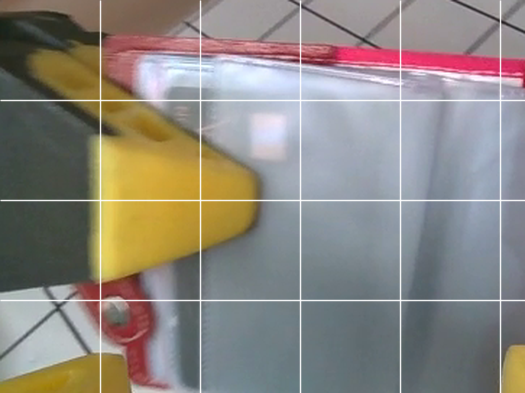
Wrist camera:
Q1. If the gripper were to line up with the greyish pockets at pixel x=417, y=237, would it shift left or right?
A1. Right

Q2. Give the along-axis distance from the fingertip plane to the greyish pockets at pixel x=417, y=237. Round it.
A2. About 4 cm

